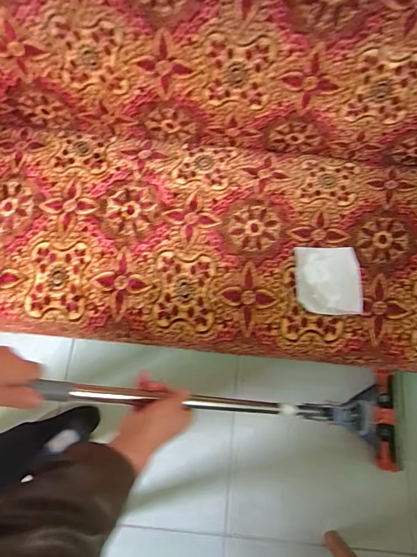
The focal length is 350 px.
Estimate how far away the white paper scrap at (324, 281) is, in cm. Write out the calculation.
Edge pixels: (295, 281), (361, 281)
Physical size ~ 14.7 cm
Apparent size = 361 - 295 = 66 px
Depth = focal length * physical size / apparent size = 350 * 14.7 / 66 = 78.0 cm
